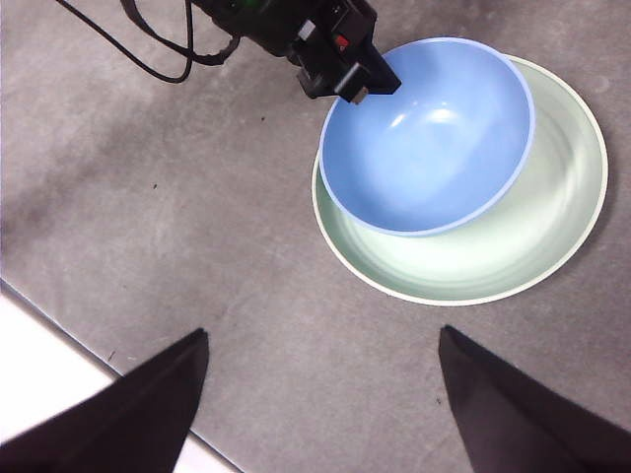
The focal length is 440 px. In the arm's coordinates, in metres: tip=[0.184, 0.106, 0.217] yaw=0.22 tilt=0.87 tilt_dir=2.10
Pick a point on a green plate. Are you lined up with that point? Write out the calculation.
Green plate: at (496, 256)
Going straight down, the gripper lands at: (425, 402)
Error right in the picture ≈ 0.058 m
Error up in the picture ≈ 0.093 m
Picture right, in the arm's axes = (cos(yaw), sin(yaw)) = (cos(0.22), sin(0.22)) = (0.976, 0.218)
Picture up, in the arm's axes = (-sin(yaw), cos(yaw)) = (-0.218, 0.976)
Move = error right · picture right + error up · picture up = 0.058 · (0.976, 0.218) + 0.093 · (-0.218, 0.976) = (0.036, 0.103) m
Target = tip + move = (0.184, 0.106) + (0.036, 0.103) = (0.220, 0.209) m
Length of the move = √(0.036² + 0.103²) = 0.109 m
Lined up (within 0.02 m)? 0.109 ≥ 0.02, so no
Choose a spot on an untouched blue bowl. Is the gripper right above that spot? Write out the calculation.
Untouched blue bowl: at (417, 160)
Going straight down, the gripper lands at: (425, 402)
Error right in the picture ≈ 0.014 m
Error up in the picture ≈ 0.171 m
Picture right, in the arm's axes = (cos(yaw), sin(yaw)) = (cos(0.22), sin(0.22)) = (0.976, 0.218)
Picture up, in the arm's axes = (-sin(yaw), cos(yaw)) = (-0.218, 0.976)
Move = error right · picture right + error up · picture up = 0.014 · (0.976, 0.218) + 0.171 · (-0.218, 0.976) = (-0.024, 0.170) m
Target = tip + move = (0.184, 0.106) + (-0.024, 0.170) = (0.160, 0.276) m
Length of the move = √((-0.024)² + 0.170²) = 0.172 m
Lined up (within 0.02 m)? 0.172 ≥ 0.02, so no
